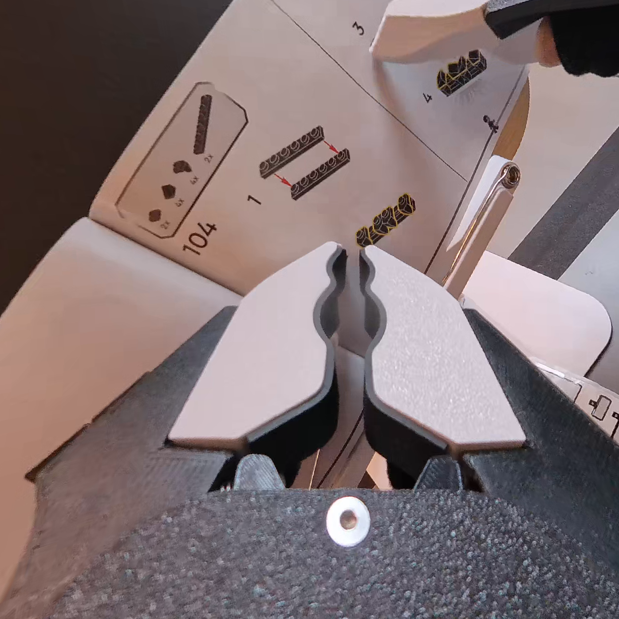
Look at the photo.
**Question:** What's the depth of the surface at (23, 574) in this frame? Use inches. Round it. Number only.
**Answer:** 2

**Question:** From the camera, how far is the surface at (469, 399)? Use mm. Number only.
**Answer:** 69

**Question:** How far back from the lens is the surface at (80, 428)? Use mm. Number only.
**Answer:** 113

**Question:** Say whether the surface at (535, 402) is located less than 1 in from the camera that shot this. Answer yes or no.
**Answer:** no

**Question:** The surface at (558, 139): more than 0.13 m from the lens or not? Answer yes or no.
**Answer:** yes

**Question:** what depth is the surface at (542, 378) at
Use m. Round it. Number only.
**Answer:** 0.07

